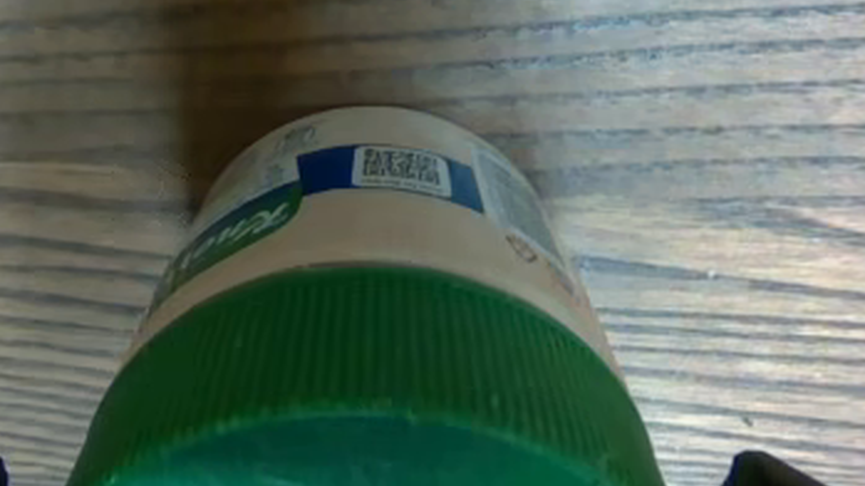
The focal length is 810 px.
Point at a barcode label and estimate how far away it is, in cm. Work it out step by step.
Position in the image: (387, 169)
Opposite edges: (356, 164), (449, 176)
Span in pixels = sqrt((449 - 356)**2 + (176 - 164)**2) = 94 px
Real span ~ 1.3 cm
Depth = focal length * real span / span in pixels = 810 * 1.3 / 94 = 11.2 cm
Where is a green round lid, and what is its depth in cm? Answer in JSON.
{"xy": [365, 474], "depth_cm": 6.8}
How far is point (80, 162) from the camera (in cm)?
14.8
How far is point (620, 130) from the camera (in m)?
0.142
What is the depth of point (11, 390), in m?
0.169
